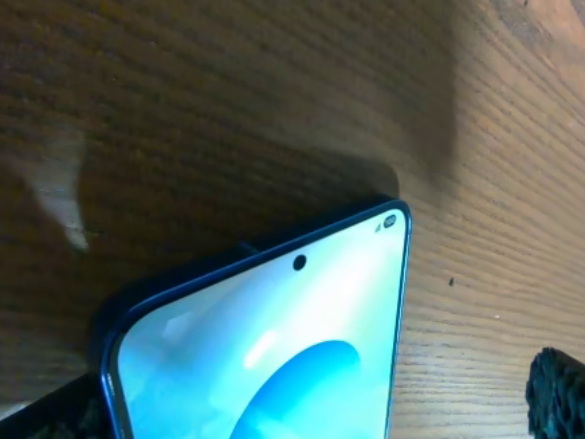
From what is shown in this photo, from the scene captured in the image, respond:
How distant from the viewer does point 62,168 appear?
0.260 feet

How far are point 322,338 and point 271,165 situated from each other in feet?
0.136

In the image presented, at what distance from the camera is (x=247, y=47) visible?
0.084 metres

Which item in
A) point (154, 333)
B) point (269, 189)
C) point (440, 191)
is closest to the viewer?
point (154, 333)

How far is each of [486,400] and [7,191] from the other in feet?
0.605

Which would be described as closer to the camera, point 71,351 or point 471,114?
point 71,351

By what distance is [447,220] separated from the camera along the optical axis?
0.416 ft

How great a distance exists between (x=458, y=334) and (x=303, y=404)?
7.3 cm

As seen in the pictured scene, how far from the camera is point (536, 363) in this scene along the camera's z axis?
0.089 metres

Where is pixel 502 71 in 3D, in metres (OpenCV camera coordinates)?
(0.058, -0.041, 0.115)

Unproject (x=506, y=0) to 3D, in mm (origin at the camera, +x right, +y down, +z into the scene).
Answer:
(55, -57, 106)

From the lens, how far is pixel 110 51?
0.076 metres

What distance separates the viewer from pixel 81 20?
0.073 m

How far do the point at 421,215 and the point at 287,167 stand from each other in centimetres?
4.6

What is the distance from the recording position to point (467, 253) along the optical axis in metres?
0.137

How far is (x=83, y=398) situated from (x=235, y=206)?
0.144ft

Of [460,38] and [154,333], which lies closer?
[154,333]

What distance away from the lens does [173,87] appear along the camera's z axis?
82mm

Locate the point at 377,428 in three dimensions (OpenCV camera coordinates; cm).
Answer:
(2.6, 6.4, 13.1)

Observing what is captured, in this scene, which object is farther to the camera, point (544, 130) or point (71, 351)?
point (544, 130)

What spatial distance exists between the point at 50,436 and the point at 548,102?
5.78 inches

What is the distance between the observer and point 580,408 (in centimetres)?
7.1

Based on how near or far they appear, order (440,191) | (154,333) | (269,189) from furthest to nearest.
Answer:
(440,191), (269,189), (154,333)
